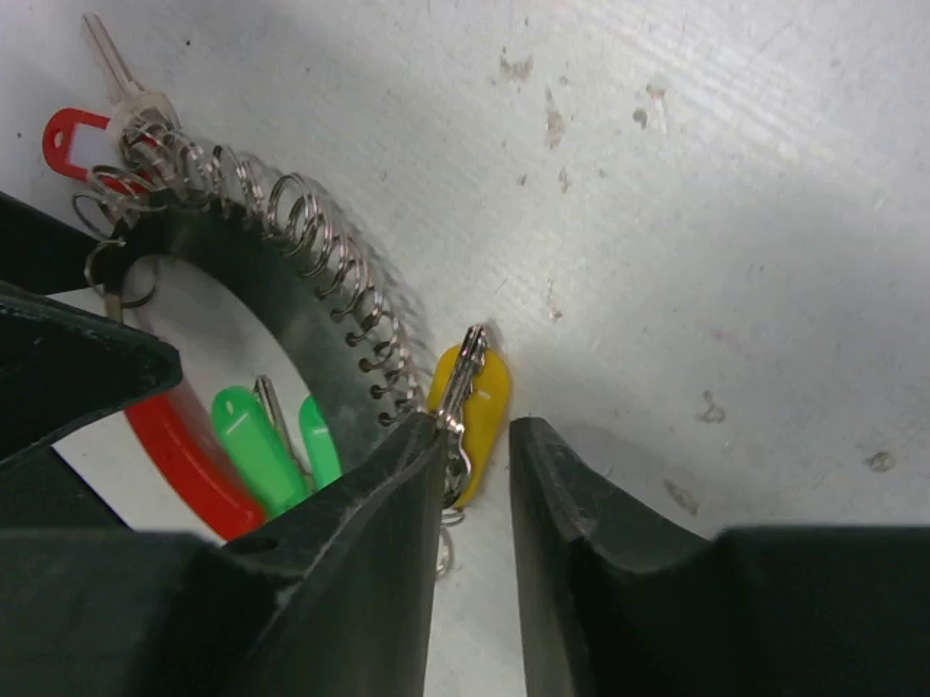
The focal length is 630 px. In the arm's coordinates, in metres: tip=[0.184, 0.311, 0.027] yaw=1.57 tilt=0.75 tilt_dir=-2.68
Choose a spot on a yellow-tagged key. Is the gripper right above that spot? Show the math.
Yellow-tagged key: pixel (490, 385)
Where the gripper would land: (508, 399)
Gap right in the picture ≈ -0.005 m
Gap up in the picture ≈ 0.003 m
Picture right, in the arm's axes = (cos(yaw), sin(yaw)) = (cos(1.57), sin(1.57)) = (0.001, 1.000)
Picture up, in the arm's axes = (-sin(yaw), cos(yaw)) = (-1.000, 0.001)
Move = gap right × picture right + gap up × picture up = -0.005 × (0.001, 1.000) + 0.003 × (-1.000, 0.001) = (-0.003, -0.005) m
Target = tip + move = (0.184, 0.311) + (-0.003, -0.005) = (0.181, 0.306) m
Length of the move = √((-0.003)² + (-0.005)²) = 0.006 m
Lined up (within 0.02 m)? 0.006 < 0.02, so yes
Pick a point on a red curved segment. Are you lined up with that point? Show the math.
Red curved segment: pixel (191, 461)
Where the gripper would land: (508, 399)
Gap right in the picture ≈ -0.110 m
Gap up in the picture ≈ -0.033 m
Picture right, in the arm's axes = (cos(yaw), sin(yaw)) = (cos(1.57), sin(1.57)) = (0.001, 1.000)
Picture up, in the arm's axes = (-sin(yaw), cos(yaw)) = (-1.000, 0.001)
Move = gap right × picture right + gap up × picture up = -0.110 × (0.001, 1.000) + (-0.033) × (-1.000, 0.001) = (0.033, -0.110) m
Target = tip + move = (0.184, 0.311) + (0.033, -0.110) = (0.217, 0.201) m
Length of the move = √(0.033² + (-0.110)²) = 0.115 m
Lined up (within 0.02 m)? 0.115 ≥ 0.02, so no
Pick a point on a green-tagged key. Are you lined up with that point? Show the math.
Green-tagged key: pixel (250, 442)
Where the gripper would land: (508, 399)
Gap right in the picture ≈ -0.088 m
Gap up in the picture ≈ -0.024 m
Picture right, in the arm's axes = (cos(yaw), sin(yaw)) = (cos(1.57), sin(1.57)) = (0.001, 1.000)
Picture up, in the arm's axes = (-sin(yaw), cos(yaw)) = (-1.000, 0.001)
Move = gap right × picture right + gap up × picture up = -0.088 × (0.001, 1.000) + (-0.024) × (-1.000, 0.001) = (0.024, -0.088) m
Target = tip + move = (0.184, 0.311) + (0.024, -0.088) = (0.208, 0.223) m
Length of the move = √(0.024² + (-0.088)²) = 0.091 m
Lined up (within 0.02 m)? 0.091 ≥ 0.02, so no
